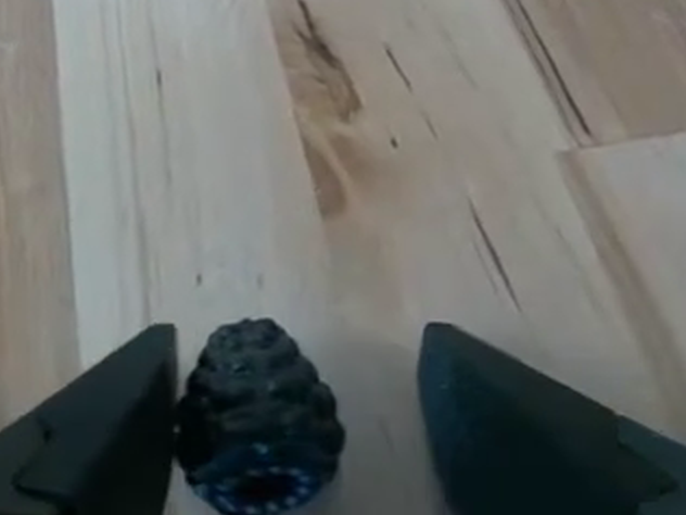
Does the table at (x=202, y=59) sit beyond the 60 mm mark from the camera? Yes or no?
yes
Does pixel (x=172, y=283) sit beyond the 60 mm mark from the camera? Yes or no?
yes
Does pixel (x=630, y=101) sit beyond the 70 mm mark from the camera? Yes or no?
yes
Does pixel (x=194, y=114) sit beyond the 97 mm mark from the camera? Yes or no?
yes
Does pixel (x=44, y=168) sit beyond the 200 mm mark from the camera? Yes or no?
no
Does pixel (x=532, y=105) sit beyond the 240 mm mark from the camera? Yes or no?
no
